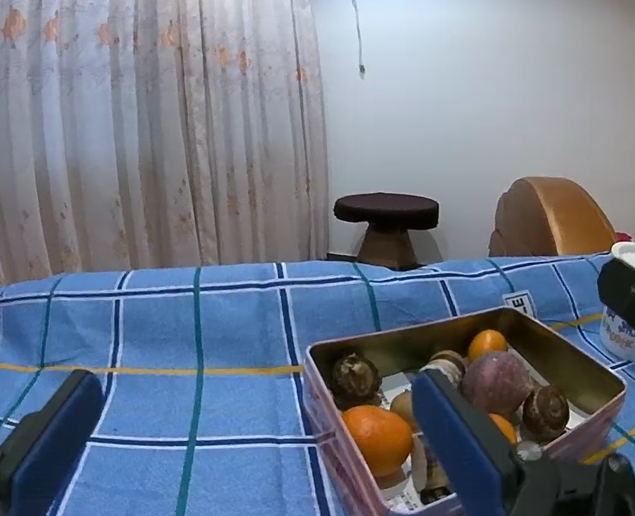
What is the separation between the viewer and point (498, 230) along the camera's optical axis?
1.903 meters

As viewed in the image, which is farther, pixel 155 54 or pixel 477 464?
pixel 155 54

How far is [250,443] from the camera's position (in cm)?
22.1

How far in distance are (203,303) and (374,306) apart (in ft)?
0.499

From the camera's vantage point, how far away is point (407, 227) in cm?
201.3

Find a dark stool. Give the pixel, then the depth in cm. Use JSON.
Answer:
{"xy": [386, 227], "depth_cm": 205.0}

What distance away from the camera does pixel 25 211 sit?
0.761 meters

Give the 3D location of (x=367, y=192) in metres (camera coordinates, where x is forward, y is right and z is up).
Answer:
(2.572, 0.354, 0.450)

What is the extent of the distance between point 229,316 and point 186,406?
9.0 centimetres

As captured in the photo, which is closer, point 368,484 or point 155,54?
point 368,484

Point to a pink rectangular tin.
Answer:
(591,420)

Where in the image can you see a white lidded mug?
[624,339]

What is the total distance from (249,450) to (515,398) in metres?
0.179

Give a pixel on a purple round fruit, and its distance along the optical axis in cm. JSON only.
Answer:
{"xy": [496, 383], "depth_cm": 21.7}

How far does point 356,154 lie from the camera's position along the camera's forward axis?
8.257 feet

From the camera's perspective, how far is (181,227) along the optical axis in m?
1.310

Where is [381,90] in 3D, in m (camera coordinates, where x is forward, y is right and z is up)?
(2.329, 0.464, 1.123)

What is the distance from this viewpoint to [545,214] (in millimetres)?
1140

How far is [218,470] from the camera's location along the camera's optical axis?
0.195 meters

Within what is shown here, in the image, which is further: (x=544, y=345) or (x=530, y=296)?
(x=530, y=296)

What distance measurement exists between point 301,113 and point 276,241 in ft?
2.667
